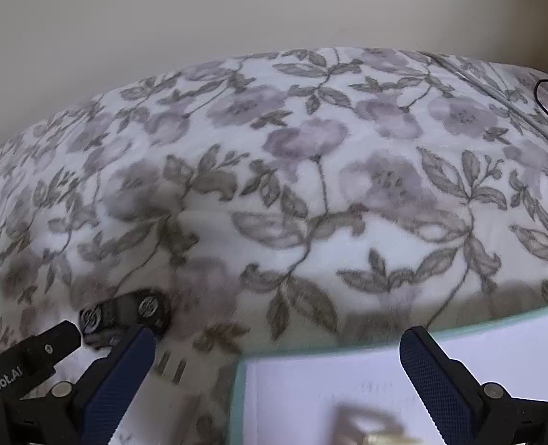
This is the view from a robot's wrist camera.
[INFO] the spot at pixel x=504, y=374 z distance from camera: 4.8 in.
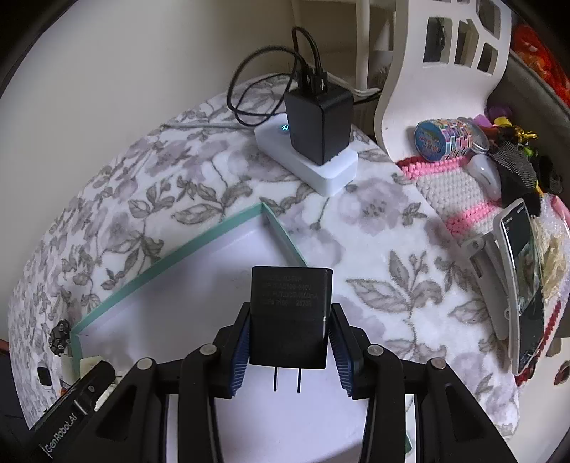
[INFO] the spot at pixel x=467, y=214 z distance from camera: 7.6 in.
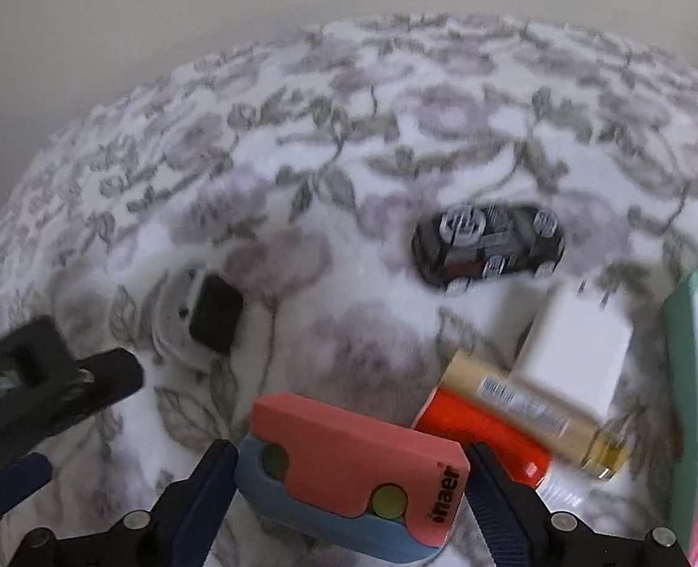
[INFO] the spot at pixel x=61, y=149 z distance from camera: 17.4 in.
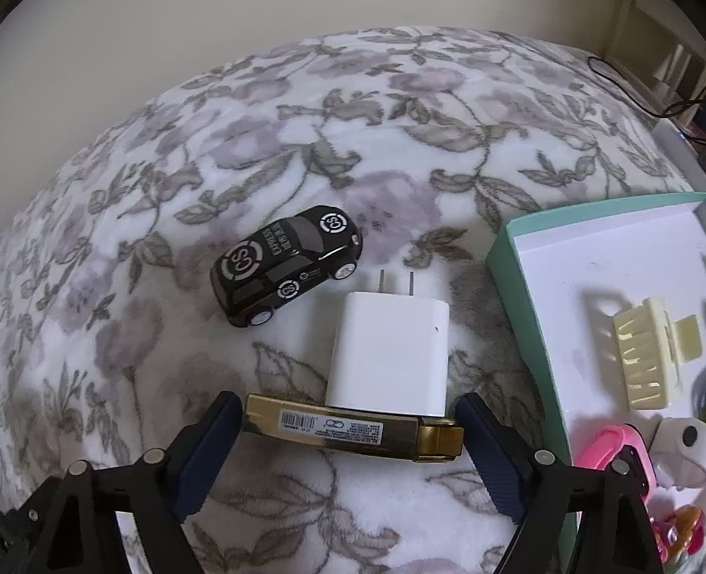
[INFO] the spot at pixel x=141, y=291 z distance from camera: 5.9 in.
